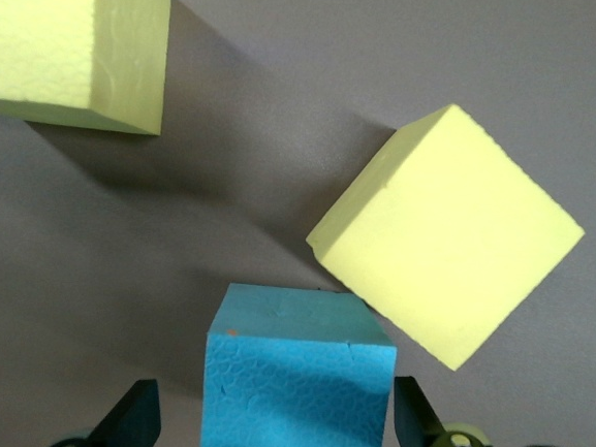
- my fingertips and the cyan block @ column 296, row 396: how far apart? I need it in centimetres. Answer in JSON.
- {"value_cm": 4.7}
